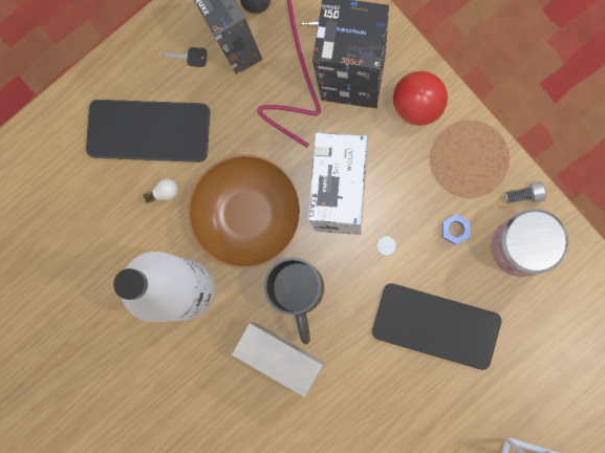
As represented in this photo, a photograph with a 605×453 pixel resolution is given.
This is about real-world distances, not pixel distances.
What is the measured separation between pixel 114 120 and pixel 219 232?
0.200 meters

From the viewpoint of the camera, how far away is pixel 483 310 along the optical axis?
1206 mm

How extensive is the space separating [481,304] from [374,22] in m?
0.386

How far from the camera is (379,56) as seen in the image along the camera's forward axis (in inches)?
40.93

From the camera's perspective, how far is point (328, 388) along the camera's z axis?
121.9 cm

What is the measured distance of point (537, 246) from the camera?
110.7 centimetres

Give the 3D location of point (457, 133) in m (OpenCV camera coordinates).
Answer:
(0.195, -0.117, 1.230)

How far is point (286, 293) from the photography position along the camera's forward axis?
1.228 m

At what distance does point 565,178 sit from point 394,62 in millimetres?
954

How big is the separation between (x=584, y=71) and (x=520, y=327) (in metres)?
1.058

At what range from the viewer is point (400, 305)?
47.76 inches

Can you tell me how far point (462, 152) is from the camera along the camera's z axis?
1.228m

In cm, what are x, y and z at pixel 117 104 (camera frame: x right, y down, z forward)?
(-23.8, -15.7, 125.8)

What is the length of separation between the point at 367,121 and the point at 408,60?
94 mm

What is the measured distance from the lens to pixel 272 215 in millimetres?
1237

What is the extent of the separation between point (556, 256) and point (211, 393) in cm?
45.3

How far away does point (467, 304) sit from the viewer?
120.9 cm

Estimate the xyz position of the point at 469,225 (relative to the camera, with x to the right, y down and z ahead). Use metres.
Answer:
(0.205, -0.001, 1.207)
